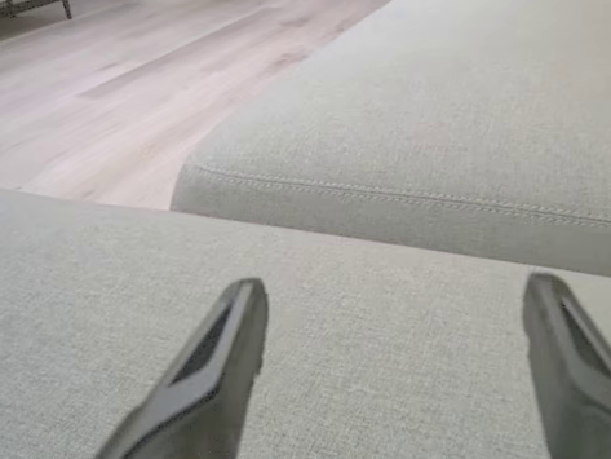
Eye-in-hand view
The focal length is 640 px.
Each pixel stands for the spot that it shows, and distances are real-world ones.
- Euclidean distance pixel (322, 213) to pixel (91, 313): 262 millimetres
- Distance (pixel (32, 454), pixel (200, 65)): 1995 millimetres
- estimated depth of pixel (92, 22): 2813 millimetres
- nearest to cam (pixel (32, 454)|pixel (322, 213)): pixel (32, 454)
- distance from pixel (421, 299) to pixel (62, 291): 205 millimetres
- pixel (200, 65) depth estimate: 2151 millimetres
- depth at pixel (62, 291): 381 millimetres
